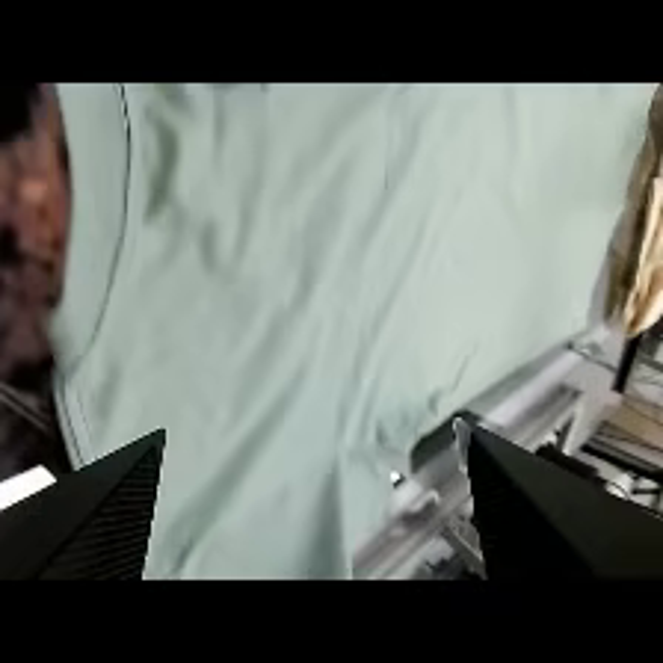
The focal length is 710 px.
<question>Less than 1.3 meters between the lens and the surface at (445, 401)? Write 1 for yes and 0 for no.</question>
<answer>1</answer>
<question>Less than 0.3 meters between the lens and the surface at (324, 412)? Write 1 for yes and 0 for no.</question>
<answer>0</answer>
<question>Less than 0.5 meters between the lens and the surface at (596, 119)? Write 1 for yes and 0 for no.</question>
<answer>0</answer>
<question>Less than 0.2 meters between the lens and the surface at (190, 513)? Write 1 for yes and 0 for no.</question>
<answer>0</answer>
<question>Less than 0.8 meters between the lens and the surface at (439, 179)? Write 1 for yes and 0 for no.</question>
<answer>1</answer>
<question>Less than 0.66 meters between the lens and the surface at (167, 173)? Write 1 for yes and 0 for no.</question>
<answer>1</answer>
